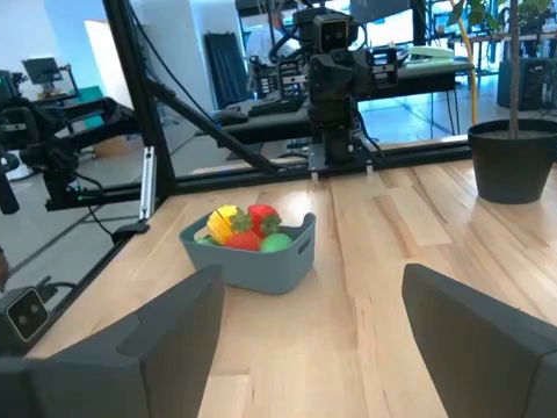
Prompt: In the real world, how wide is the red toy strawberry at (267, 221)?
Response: About 1.3 inches across.

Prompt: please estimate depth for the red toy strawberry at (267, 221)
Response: It's about 17.2 inches away.

